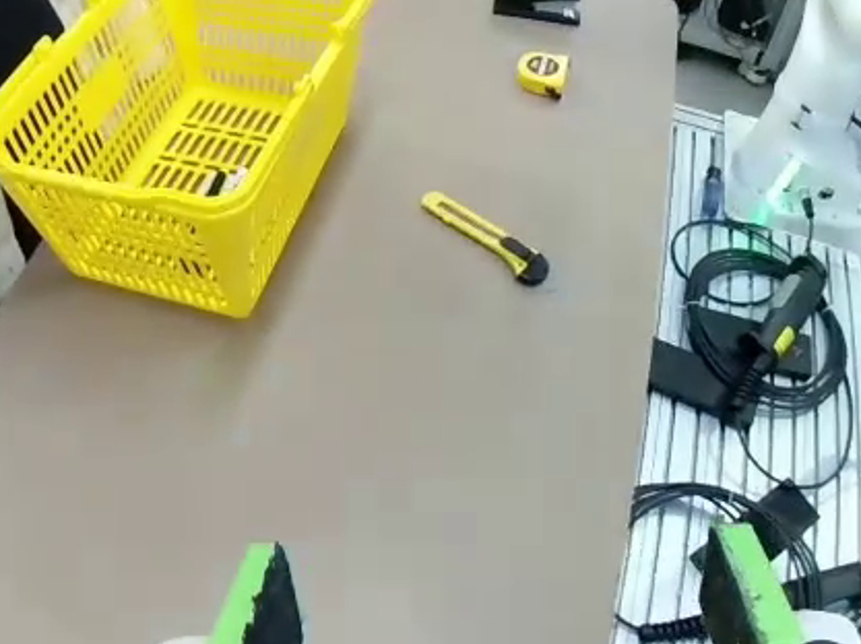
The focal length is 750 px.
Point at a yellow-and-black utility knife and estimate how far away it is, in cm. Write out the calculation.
Pixel: (529, 267)
Edge pixels: (424, 200), (546, 278)
Apparent span = √((546 − 424)² + (278 − 200)²) = 145 px
Physical span ≈ 14.3 cm
Depth = focal length × physical span ÷ apparent span = 750 × 14.3 ÷ 145 = 74.0 cm
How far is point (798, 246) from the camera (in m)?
0.958
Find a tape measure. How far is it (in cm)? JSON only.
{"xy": [544, 75], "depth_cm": 84.2}
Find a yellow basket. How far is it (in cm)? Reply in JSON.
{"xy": [203, 71], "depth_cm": 76.5}
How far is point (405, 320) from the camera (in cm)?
65.3
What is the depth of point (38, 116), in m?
0.543
